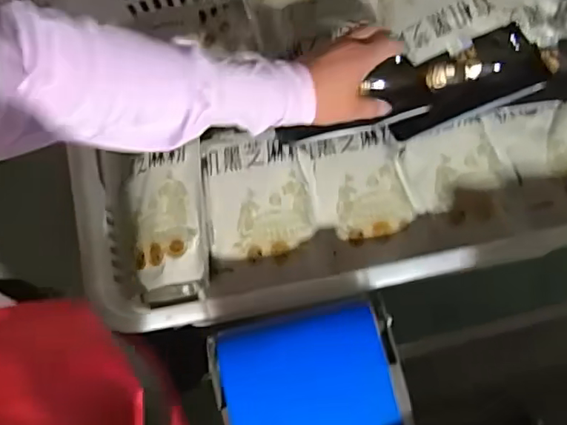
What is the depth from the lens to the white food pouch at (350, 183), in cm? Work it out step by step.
Edge pixels: (345, 136), (371, 238)
Physical size parallel to the image plane ≈ 11.4 cm
Size in the image = √((371 − 345)² + (238 − 136)²) = 105 px
Focal length ≈ 550 px
Distance = focal length × physical size / size in the image = 550 × 11.4 / 105 = 59.7 cm
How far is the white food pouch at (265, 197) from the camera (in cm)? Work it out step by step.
Edge pixels: (259, 138), (259, 258)
Physical size parallel to the image plane ≈ 13.0 cm
Size in the image = 258 − 138 = 120 px
Distance = focal length × physical size / size in the image = 550 × 13.0 / 120 = 59.6 cm
